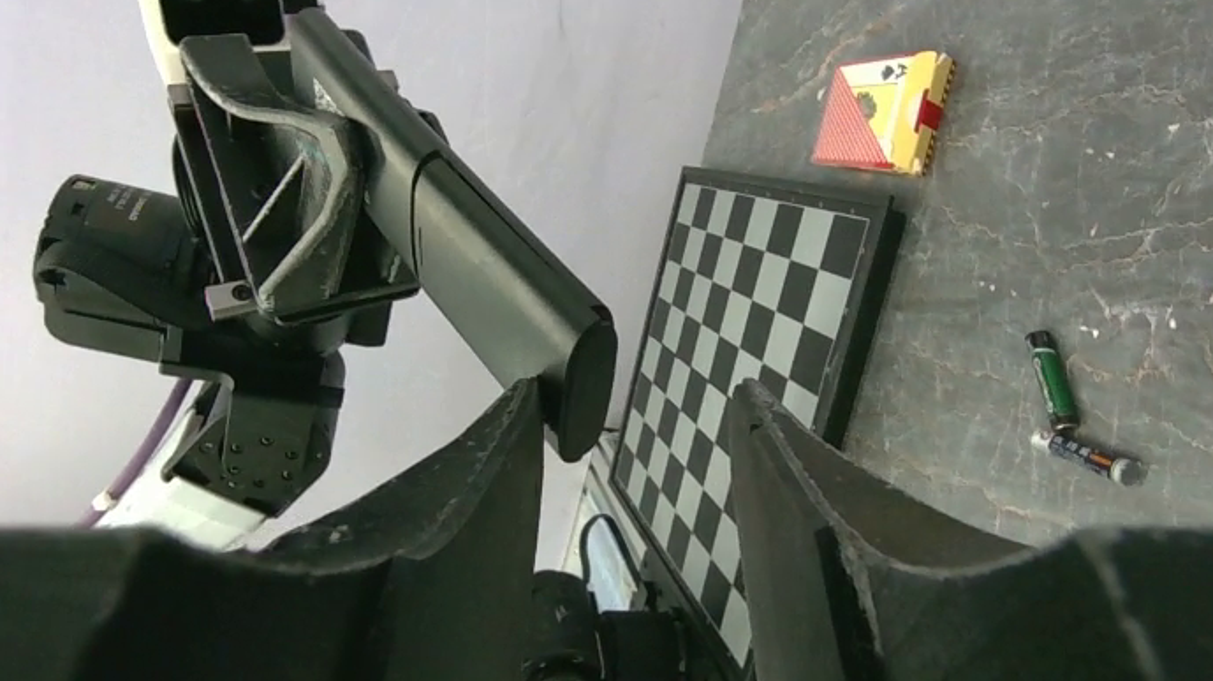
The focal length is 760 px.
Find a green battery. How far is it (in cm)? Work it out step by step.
Position in the image: (1043, 344)
Edge pixels: (1039, 331), (1067, 430)
Apparent size = sqrt((1067 - 1039)^2 + (430 - 331)^2) = 103 px
Actual size: about 4.2 cm
Depth = focal length * actual size / apparent size = 760 * 4.2 / 103 = 31.0 cm
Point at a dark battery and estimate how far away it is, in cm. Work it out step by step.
Position in the image: (1120, 470)
Edge pixels: (1032, 436), (1144, 478)
Apparent size = sqrt((1144 - 1032)^2 + (478 - 436)^2) = 120 px
Actual size: about 4.6 cm
Depth = focal length * actual size / apparent size = 760 * 4.6 / 120 = 29.1 cm
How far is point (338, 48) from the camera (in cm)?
20.6
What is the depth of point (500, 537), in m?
0.092
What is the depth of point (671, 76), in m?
0.768
